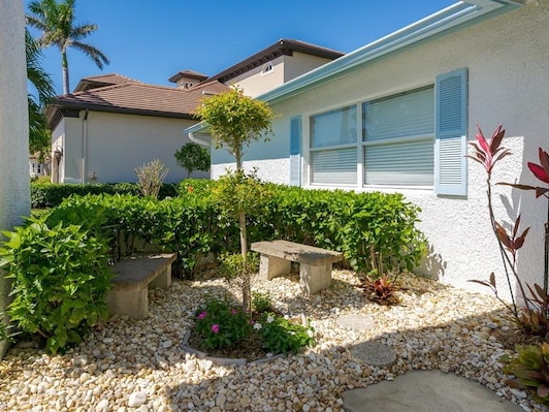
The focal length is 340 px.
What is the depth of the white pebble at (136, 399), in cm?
234.2
